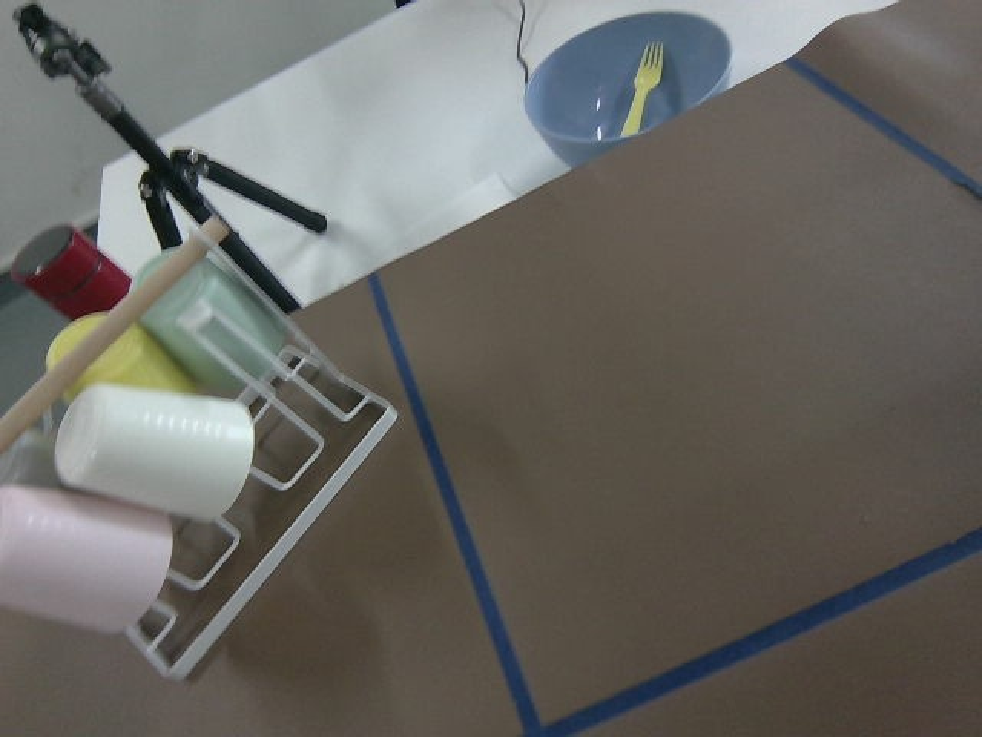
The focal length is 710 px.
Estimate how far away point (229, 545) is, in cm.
49.6
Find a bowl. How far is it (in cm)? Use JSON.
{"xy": [580, 91], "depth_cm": 72.4}
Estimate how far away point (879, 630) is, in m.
0.344
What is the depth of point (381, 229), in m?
0.808
